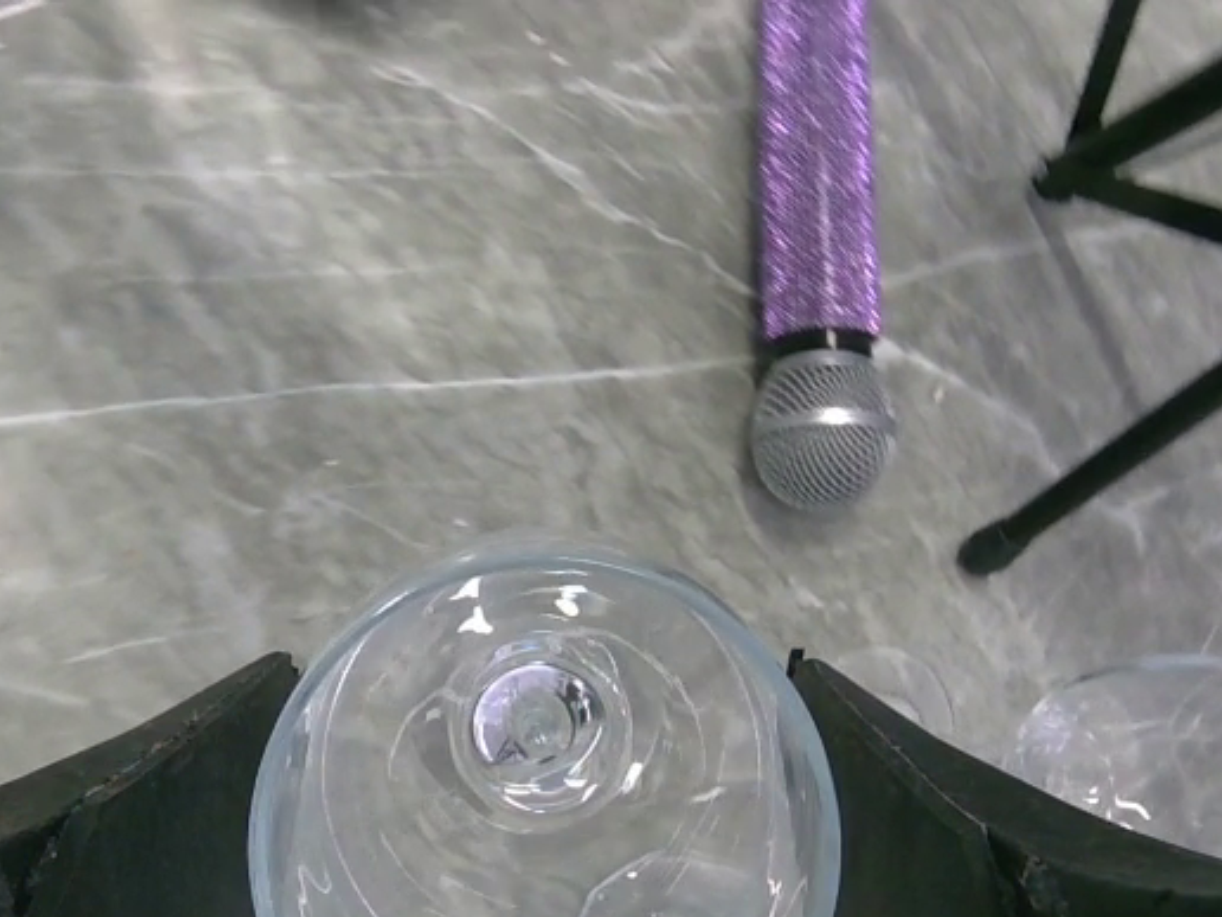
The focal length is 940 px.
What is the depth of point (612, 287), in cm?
34.3
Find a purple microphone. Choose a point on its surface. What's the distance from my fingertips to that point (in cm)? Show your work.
Where the fingertips would meet: at (542, 679), depth ≈ 14.9 cm
Purple microphone: at (825, 425), depth ≈ 31.3 cm
Forward = object depth − fingertip depth = 31.3 − 14.9 = 16.4 cm
Right of the fingertips ≈ 8.9 cm
Down from the fingertips ≈ -6.5 cm
Total distance = √(forward² + right² + down²) = √(16.4² + 8.9² + (-6.5)²) = 19.8 cm
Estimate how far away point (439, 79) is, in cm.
32.9
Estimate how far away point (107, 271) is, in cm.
29.9
